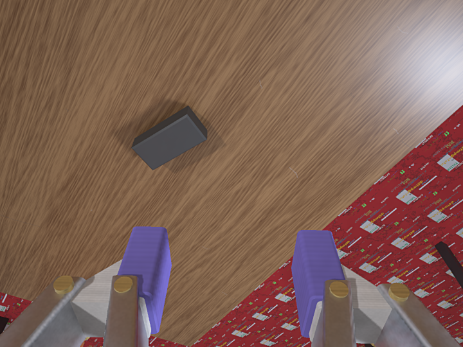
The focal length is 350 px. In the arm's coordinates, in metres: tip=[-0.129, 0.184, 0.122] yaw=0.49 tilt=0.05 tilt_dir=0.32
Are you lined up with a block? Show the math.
Block: at (170, 138)
Where the gripper would land: (222, 57)
Error right in the image ≈ -0.041 m
Error up in the image ≈ -0.058 m
Image right, in the arm's axes = (cos(yaw), sin(yaw)) = (cos(0.49), sin(0.49)) = (0.882, 0.471)
Image up, in the arm's axes = (-sin(yaw), cos(yaw)) = (-0.471, 0.882)
Move = error right * image right + error up * image up = -0.041 * (0.882, 0.471) + (-0.058) * (-0.471, 0.882) = (-0.009, -0.070) m
New position = tip + move = (-0.129, 0.184) + (-0.009, -0.070) = (-0.138, 0.114) m
Length of the move = sqrt((-0.009)^2 + (-0.070)^2) = 0.071 m
Lined up (within 0.02 m)? 0.071 >= 0.02, so no
